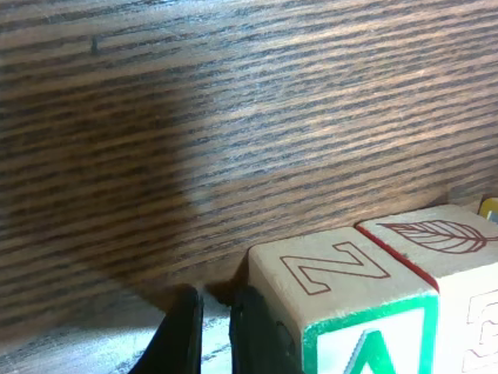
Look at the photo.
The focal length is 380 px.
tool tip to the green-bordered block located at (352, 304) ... 3.7 cm
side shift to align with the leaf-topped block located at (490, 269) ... 5.7 cm right
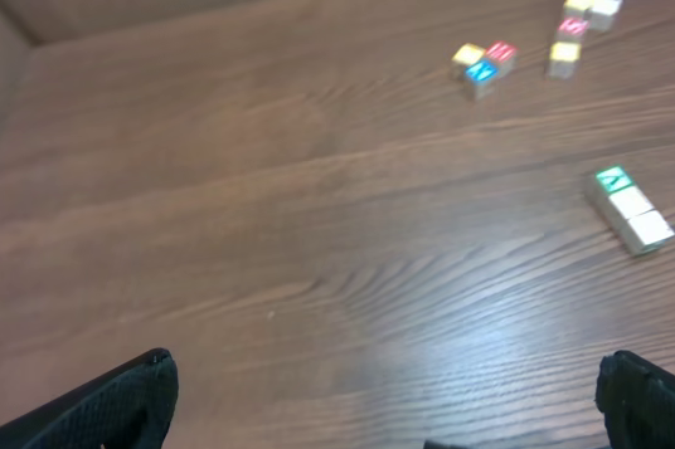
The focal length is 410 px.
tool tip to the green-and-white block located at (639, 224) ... 39.7 cm
